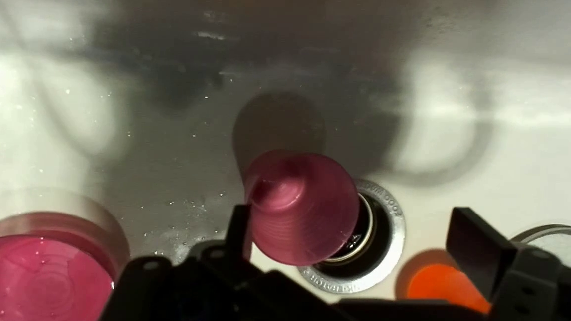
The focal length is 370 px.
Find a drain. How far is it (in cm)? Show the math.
Position in the image: (364, 261)
Edges: (330, 292), (393, 196)
Apparent span = √((393 - 330)² + (292 - 196)²) = 115 px
Physical span ≈ 10.6 cm
Depth = focal length · physical span / apparent span = 370 · 10.6 / 115 = 34.1 cm
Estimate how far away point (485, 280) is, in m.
0.132
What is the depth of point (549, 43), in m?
0.329
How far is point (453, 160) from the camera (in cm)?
33.9
